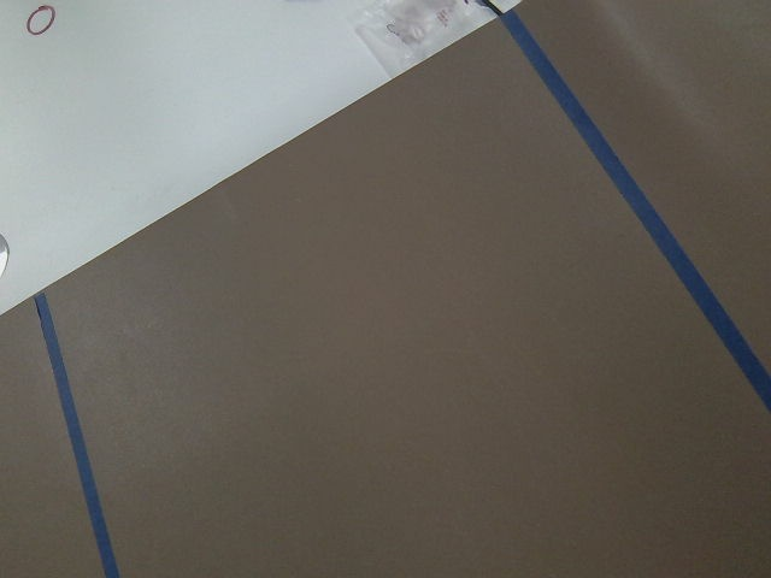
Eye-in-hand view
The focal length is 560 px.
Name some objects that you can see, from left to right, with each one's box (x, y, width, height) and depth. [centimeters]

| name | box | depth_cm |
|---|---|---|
| clear plastic bag | [354, 0, 140, 77] | 50.6 |
| blue tape strip | [501, 10, 270, 401] | 30.2 |

